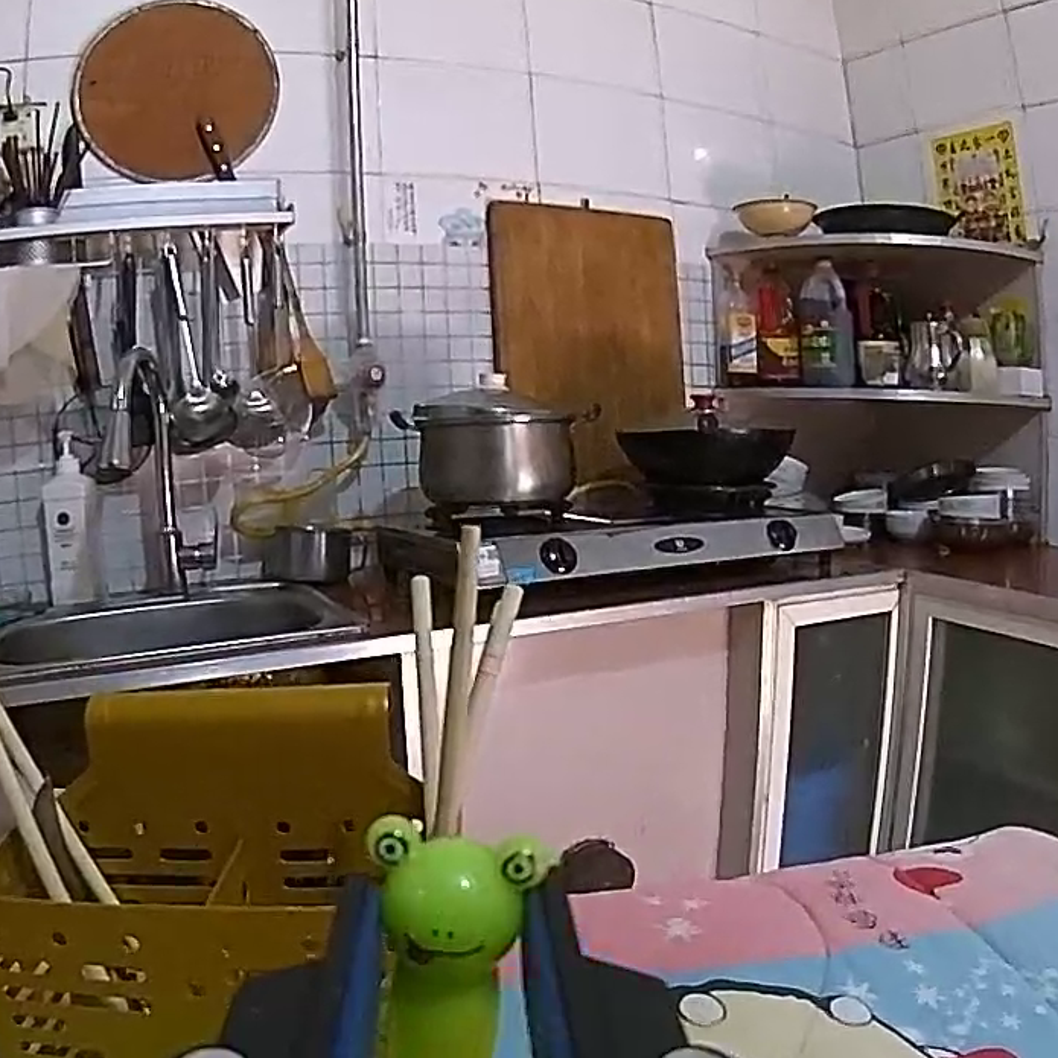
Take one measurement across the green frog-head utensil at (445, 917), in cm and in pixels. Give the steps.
Physical size: about 1.6 cm
Opposite edges: (438, 962), (459, 838)
Size in pixels = sqrt((459 - 438)^2 + (962 - 838)^2) = 126 px
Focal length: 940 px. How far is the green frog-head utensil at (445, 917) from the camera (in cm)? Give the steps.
Depth = focal length * physical size / size in pixels = 940 * 1.6 / 126 = 11.9 cm
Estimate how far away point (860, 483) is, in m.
2.037
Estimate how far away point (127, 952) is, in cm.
24.1
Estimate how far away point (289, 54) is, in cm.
146.8
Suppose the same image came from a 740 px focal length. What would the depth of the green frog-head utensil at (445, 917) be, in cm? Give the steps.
Depth = focal length * physical size / size in pixels = 740 * 1.6 / 126 = 9.4 cm
